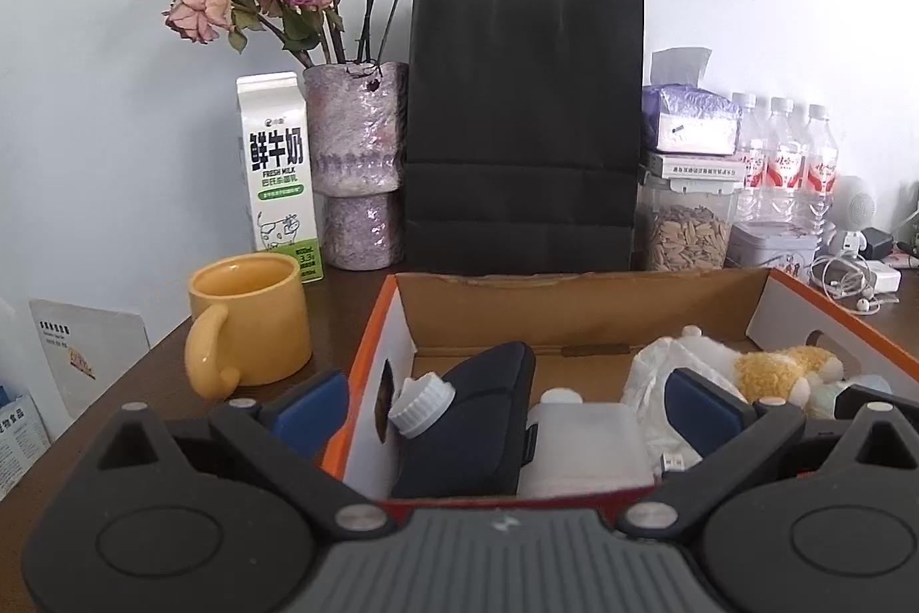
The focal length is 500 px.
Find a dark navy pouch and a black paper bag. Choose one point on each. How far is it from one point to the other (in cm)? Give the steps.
Dark navy pouch: at (471, 418), depth ≈ 24.7 cm
Black paper bag: at (524, 126), depth ≈ 52.3 cm
Difference in the image plane ≈ 22.4 cm
Depth difference = 52.3 − 24.7 = 27.6 cm
Total distance = √(difference in the image plane² + depth difference²) = √(22.4² + 27.6²) = 35.5 cm
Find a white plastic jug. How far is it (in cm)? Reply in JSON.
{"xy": [584, 445], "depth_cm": 23.2}
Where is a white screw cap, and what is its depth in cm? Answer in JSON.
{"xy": [420, 405], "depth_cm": 26.2}
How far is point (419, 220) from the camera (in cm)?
55.6
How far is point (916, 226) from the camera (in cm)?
61.9
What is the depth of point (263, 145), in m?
0.464
